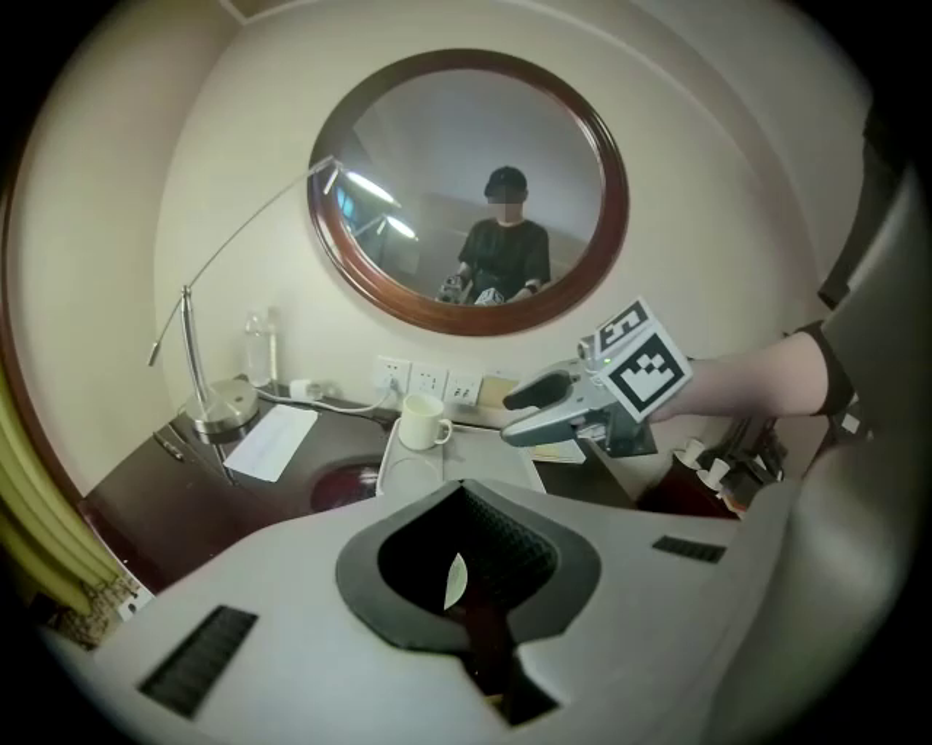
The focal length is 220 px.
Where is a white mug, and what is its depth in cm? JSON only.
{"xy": [423, 412], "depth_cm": 44.6}
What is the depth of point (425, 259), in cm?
46.4
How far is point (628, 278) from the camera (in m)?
0.512
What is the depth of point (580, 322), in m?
0.548
